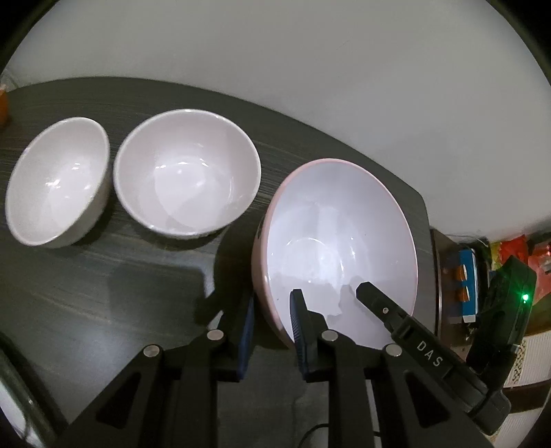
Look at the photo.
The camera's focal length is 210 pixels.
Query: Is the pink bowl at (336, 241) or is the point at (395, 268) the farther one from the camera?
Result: the pink bowl at (336, 241)
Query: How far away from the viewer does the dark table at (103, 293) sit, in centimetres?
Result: about 13.3 centimetres
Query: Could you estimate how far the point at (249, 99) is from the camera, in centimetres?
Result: about 25.0 centimetres
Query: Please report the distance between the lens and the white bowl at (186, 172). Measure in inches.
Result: about 6.8 inches
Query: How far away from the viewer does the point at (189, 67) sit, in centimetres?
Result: about 19.1 centimetres
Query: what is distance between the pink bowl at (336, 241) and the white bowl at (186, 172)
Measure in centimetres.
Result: about 15.6 centimetres
